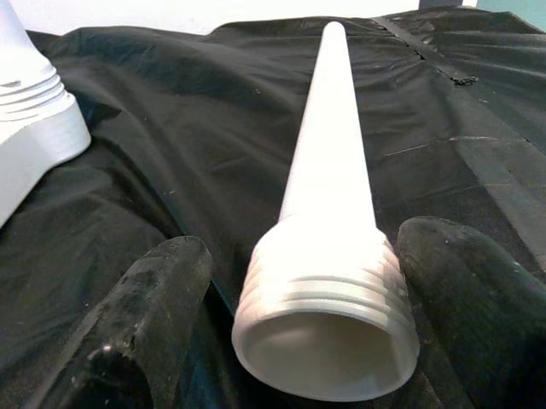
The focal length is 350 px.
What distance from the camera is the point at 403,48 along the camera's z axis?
15.29 inches

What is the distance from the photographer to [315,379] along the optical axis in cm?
9.5

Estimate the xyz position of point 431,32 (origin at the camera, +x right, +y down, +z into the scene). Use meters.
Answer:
(0.199, -0.214, 0.435)

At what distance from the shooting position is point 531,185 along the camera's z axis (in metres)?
0.154

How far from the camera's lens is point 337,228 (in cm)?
9.8

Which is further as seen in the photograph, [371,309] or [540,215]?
[540,215]

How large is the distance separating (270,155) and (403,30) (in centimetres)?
35.3

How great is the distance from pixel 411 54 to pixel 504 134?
19.9 cm

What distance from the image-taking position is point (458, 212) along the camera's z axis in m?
0.145

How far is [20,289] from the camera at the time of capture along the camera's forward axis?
0.131 m

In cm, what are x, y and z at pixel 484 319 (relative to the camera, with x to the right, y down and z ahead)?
(3.9, 2.2, 6.4)

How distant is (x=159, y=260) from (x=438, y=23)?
0.497m

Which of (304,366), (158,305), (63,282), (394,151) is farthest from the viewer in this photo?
(394,151)

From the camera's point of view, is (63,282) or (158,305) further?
(63,282)

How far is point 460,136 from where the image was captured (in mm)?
198

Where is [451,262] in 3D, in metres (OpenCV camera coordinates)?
(0.038, 0.013, 0.073)

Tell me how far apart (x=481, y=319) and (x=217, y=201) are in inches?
4.95

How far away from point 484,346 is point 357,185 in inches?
2.95

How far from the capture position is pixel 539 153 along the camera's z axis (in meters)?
0.178

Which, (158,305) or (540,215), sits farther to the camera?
(540,215)

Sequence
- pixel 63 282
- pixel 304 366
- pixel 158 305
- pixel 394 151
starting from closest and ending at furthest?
pixel 158 305 → pixel 304 366 → pixel 63 282 → pixel 394 151

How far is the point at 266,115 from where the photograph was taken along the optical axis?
240 mm

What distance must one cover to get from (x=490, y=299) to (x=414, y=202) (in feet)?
0.325
